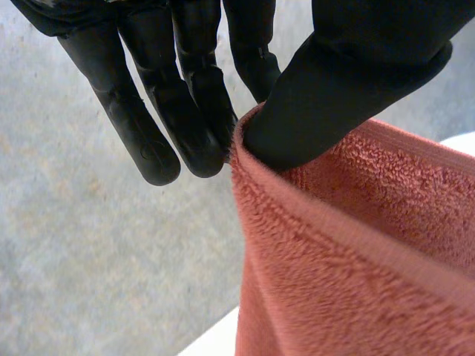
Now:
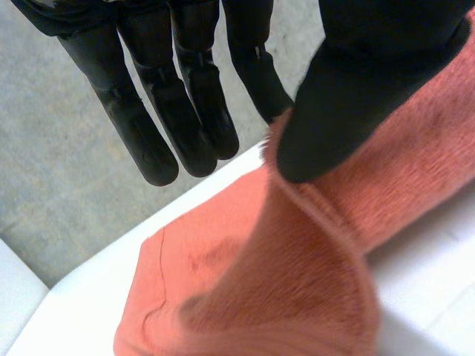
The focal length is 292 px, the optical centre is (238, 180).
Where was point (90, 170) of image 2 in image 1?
[99, 306]
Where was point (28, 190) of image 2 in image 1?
[40, 332]
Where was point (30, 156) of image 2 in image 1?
[46, 298]
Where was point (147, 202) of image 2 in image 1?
[151, 333]
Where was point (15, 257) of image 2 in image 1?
out of view
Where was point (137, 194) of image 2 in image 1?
[142, 327]
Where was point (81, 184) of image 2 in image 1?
[90, 321]
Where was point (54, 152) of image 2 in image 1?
[68, 292]
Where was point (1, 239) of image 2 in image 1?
out of view
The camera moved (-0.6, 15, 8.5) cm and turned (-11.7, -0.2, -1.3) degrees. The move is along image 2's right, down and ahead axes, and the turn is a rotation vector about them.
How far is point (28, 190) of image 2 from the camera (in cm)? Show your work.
Same point in image 1: (40, 332)
Lens distortion: small
With the camera's turn undone = (40, 332) rotated by (11.7, 0.2, 1.3) degrees = (54, 258)
Disparity in y = 258 − 190 = 68 px
Pixels from centre = 258 − 180 = 78 px
Depth = (focal length × move down − pixels from centre × move ahead) / disparity = (292 × 15 − 78 × 8.5) / 68 = (4380 − 663) / 68 = 3717 / 68 = 54.7 cm
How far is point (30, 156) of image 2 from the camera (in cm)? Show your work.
Same point in image 1: (46, 298)
Lens distortion: small
With the camera's turn undone = (46, 298) rotated by (11.7, 0.2, 1.3) degrees = (56, 229)
Disparity in y = 229 − 156 = 73 px
Pixels from centre = 229 − 180 = 49 px
Depth = (focal length × move down − pixels from centre × move ahead) / disparity = (292 × 15 − 49 × 8.5) / 73 = (4380 − 416.5) / 73 = 3963.5 / 73 = 54.3 cm
